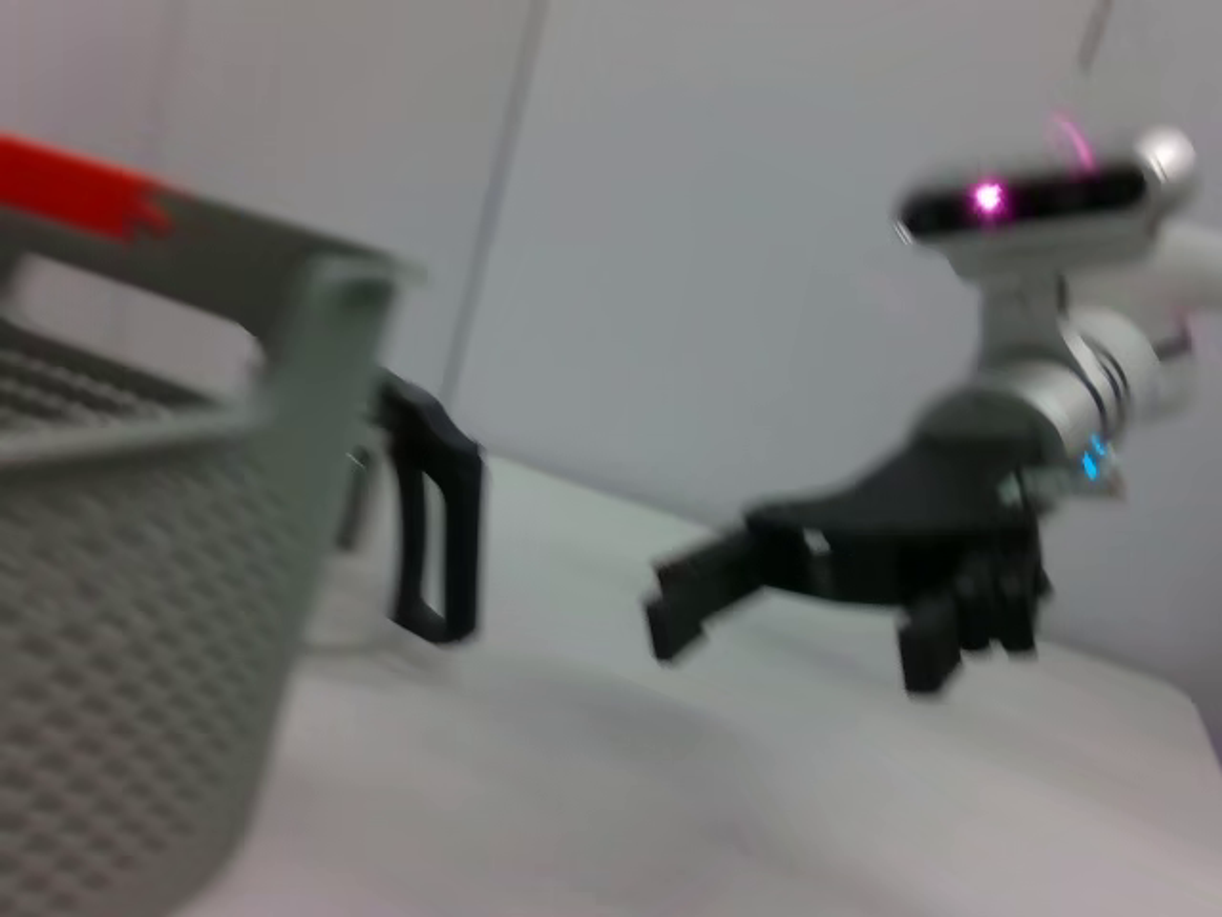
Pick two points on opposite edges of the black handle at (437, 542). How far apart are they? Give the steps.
Physical span ≈ 11.0 cm
Edges: (426, 393), (445, 642)
Apparent span = √((445 - 426)² + (642 - 393)²) = 250 px
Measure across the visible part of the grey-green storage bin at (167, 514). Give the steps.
Physical span ≈ 20.9 cm
Edges: (207, 201), (207, 879)
Apparent span = 879 - 201 = 678 px
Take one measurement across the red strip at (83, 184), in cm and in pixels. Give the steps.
Physical span ≈ 2.2 cm
Edges: (72, 224), (90, 162)
Apparent span = √((90 - 72)² + (224 - 162)²) = 65 px
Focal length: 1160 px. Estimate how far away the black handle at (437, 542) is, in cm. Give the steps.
Distance from the camera = focal length · physical span / apparent span = 1160 · 11.0 / 250 = 51.0 cm
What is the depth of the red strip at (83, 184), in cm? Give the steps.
Distance from the camera = focal length · physical span / apparent span = 1160 · 2.2 / 65 = 39.3 cm
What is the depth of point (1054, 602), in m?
0.836
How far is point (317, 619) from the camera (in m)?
0.541
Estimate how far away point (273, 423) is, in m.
0.284
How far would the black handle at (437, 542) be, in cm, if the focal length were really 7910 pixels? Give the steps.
Distance from the camera = focal length · physical span / apparent span = 7910 · 11.0 / 250 = 348.0 cm
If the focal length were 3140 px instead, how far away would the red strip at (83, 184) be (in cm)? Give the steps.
Distance from the camera = focal length · physical span / apparent span = 3140 · 2.2 / 65 = 106.3 cm
